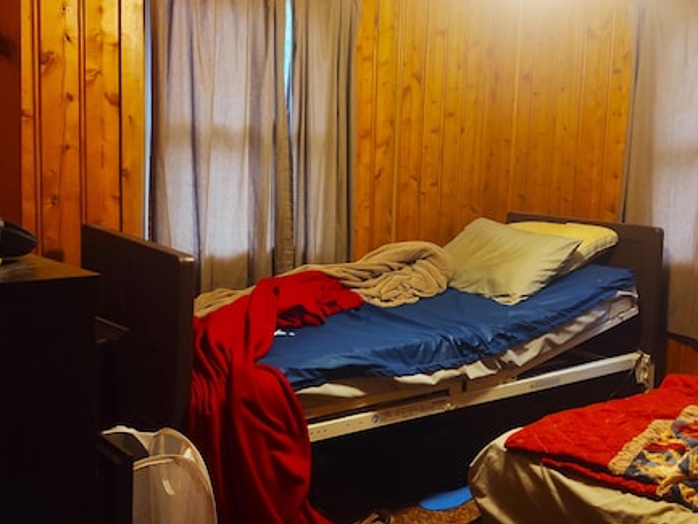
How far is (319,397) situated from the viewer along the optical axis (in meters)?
2.12

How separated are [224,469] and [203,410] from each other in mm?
169

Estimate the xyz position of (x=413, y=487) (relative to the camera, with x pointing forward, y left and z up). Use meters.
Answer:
(2.56, -0.23, -0.81)

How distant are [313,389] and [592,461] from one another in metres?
0.83

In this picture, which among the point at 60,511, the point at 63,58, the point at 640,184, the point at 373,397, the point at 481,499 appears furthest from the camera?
the point at 640,184

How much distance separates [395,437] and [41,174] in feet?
5.55

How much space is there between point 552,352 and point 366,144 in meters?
1.46

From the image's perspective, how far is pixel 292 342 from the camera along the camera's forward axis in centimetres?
230

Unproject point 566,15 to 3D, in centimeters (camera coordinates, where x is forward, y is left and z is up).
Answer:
(367, -116, 132)

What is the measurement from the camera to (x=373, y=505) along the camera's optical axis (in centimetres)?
246

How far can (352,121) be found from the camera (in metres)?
3.39

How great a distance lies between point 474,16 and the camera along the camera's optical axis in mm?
3835

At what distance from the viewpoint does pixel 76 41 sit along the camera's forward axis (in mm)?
2780

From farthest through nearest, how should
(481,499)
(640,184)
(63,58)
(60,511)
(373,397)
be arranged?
1. (640,184)
2. (63,58)
3. (373,397)
4. (481,499)
5. (60,511)

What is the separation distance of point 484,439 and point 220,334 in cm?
121

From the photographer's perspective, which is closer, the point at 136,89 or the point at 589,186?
the point at 136,89

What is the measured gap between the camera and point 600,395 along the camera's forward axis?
3064 mm

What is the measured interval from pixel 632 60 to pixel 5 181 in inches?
121

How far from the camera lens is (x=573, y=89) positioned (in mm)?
3670

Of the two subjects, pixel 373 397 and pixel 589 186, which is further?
pixel 589 186

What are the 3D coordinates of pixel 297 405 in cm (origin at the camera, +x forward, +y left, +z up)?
(202, 14, -40)

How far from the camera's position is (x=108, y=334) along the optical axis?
1.81m

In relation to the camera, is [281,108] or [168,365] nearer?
[168,365]
